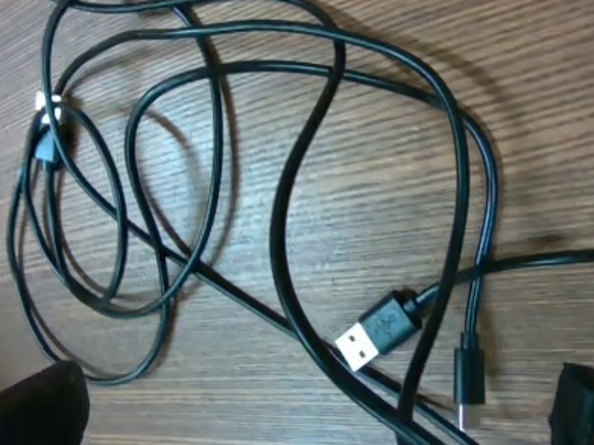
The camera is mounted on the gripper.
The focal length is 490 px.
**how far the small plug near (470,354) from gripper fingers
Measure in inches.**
3 in

